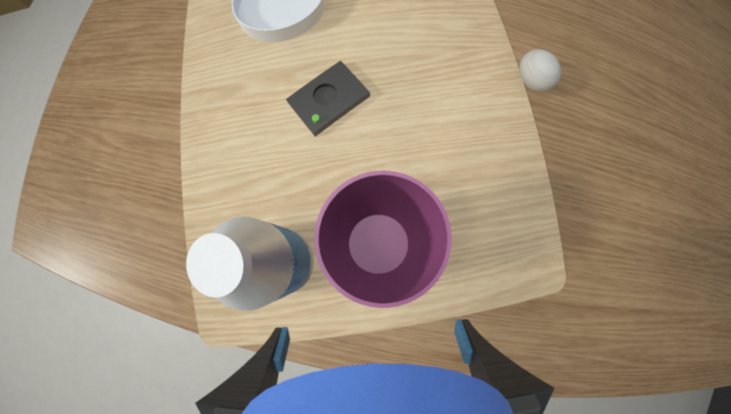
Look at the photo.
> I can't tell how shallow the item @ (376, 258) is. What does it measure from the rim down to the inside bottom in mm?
99 mm
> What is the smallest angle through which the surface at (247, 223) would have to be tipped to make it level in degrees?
62°
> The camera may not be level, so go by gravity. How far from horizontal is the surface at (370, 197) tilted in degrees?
84°
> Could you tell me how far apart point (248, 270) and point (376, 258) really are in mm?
134 mm
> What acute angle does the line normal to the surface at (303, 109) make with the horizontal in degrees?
90°
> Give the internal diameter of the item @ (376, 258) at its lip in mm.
67 mm
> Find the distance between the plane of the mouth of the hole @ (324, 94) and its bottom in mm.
6 mm
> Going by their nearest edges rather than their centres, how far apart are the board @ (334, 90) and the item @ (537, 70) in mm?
139 mm
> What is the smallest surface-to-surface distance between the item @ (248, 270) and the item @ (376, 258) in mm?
18 mm
